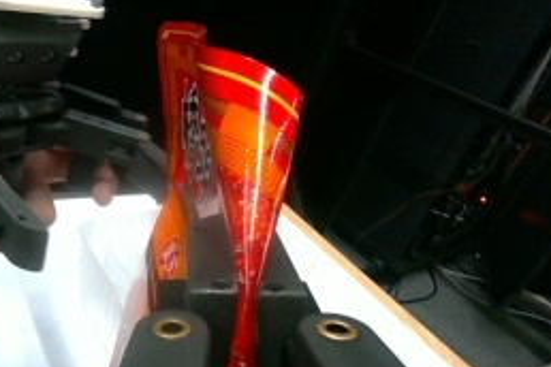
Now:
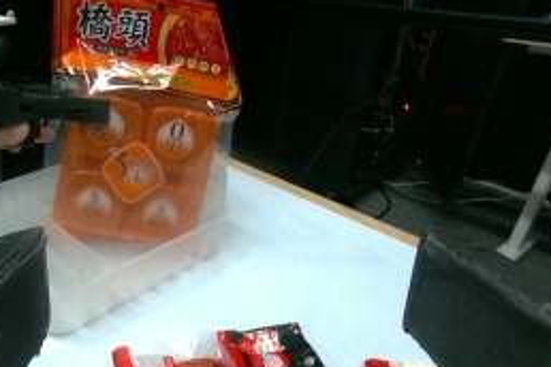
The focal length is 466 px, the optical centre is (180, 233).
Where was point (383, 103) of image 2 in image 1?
[461, 190]
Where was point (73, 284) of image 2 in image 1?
hidden
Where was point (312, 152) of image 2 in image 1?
[376, 218]
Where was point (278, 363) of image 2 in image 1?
out of view
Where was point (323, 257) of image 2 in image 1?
hidden
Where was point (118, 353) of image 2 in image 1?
out of view
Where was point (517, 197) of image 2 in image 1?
out of view
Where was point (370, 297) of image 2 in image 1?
out of view
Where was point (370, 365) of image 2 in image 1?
out of view
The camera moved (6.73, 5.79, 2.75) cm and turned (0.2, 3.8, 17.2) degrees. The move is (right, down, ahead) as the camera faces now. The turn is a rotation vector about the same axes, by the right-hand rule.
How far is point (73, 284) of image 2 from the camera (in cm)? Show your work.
Same point in image 1: hidden, so can't triangulate
Depth ~ 44.1 cm
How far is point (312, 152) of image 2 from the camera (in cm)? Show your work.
Same point in image 1: (376, 218)
Lens distortion: small
Corrected for the turn = (376, 218) rotated by (-0.2, -3.8, -17.2) degrees = (328, 169)
Shift in y = 169 - 152 = 17 px
Pixels from centre = 169 - 233 = -64 px
Depth = (focal length * move down - pixels from centre * move ahead) / shift = (466 * 5.79 - (-64) * 2.75) / 17 = (2698.14 - (-176)) / 17 = 2874.14 / 17 = 169.1 cm
